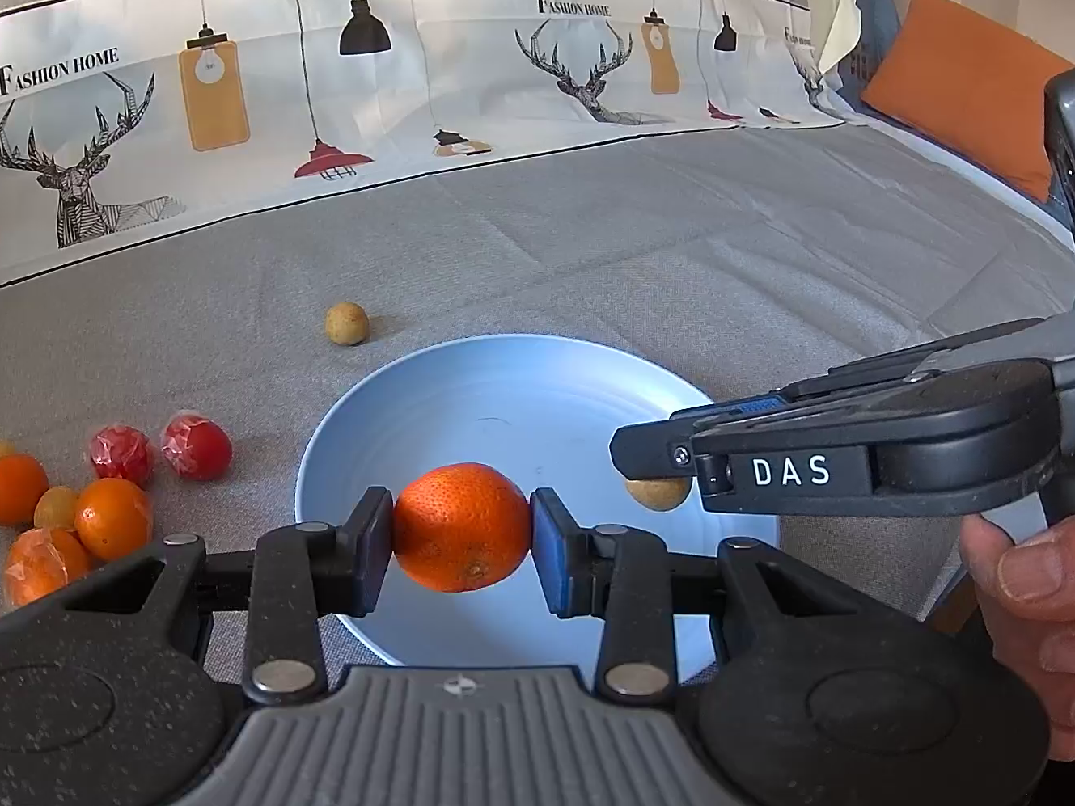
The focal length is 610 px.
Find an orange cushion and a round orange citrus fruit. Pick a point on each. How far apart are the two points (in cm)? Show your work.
Orange cushion: at (937, 92), depth ≈ 94.8 cm
Round orange citrus fruit: at (461, 526), depth ≈ 13.6 cm
Offset across the image ≈ 124.0 cm
Depth offset = 94.8 - 13.6 = 81.2 cm
Total distance = √(offset across the image² + depth offset²) = √(124.0² + 81.2²) = 148.2 cm
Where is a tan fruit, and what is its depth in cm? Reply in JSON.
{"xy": [663, 494], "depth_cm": 20.4}
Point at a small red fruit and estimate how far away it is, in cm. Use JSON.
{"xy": [196, 446], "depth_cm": 24.8}
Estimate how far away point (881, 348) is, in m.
0.361
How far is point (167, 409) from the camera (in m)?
0.298
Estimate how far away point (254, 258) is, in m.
0.422
